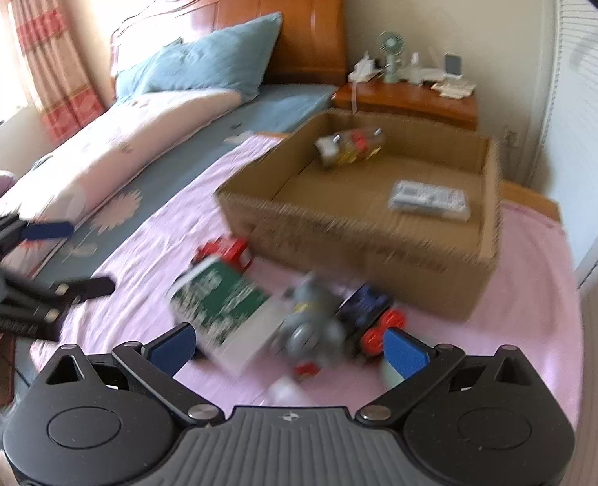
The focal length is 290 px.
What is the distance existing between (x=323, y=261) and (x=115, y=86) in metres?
2.260

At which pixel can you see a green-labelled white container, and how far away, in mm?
(221, 304), 205 mm

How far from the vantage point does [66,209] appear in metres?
0.503

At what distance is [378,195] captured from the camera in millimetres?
331

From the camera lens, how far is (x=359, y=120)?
0.390 meters

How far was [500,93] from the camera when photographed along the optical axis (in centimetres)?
85.7

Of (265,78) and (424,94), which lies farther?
(265,78)

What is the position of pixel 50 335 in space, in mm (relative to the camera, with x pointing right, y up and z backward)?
(-138, -49, -112)

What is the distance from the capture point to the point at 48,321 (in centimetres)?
11.1

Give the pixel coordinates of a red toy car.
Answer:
[225, 249]

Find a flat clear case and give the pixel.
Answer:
(429,198)

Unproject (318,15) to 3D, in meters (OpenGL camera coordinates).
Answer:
(0.081, 0.856, -0.850)

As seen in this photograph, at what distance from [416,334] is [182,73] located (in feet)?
4.011

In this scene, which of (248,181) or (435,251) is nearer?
(435,251)

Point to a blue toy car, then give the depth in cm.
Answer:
(373, 308), 21.5 cm

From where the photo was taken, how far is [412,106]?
769mm

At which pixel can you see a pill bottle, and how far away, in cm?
(350, 146), 36.0 cm

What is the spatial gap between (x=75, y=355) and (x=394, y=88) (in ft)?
3.501

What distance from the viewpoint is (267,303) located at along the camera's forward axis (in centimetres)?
21.3

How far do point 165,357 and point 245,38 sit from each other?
1.168 metres

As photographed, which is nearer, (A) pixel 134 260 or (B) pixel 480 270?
(B) pixel 480 270

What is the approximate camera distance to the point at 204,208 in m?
0.387

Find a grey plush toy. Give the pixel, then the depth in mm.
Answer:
(311, 320), 192 mm
